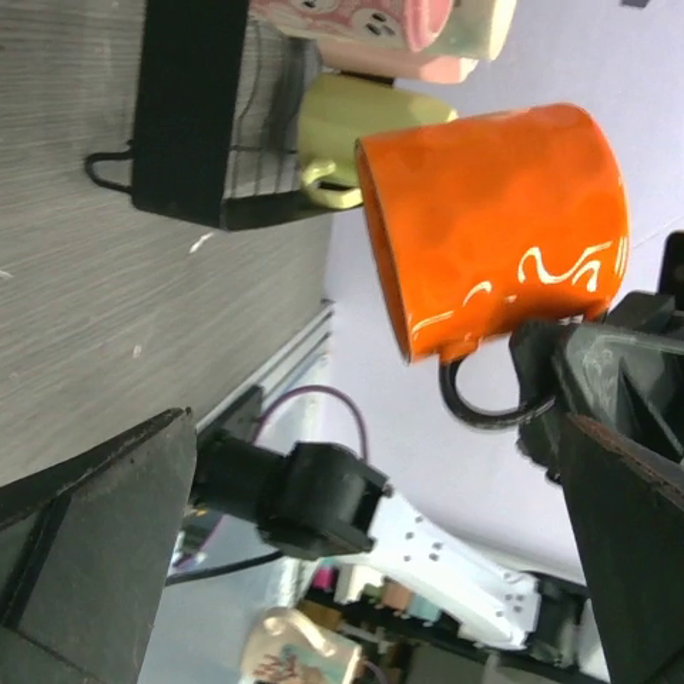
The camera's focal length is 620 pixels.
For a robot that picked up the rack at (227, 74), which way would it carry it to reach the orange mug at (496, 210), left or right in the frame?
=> right
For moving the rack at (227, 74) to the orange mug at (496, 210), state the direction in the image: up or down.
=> down
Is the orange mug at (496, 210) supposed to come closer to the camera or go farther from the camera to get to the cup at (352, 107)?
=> farther
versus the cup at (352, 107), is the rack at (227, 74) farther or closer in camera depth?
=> closer
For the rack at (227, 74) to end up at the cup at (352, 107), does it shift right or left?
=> right
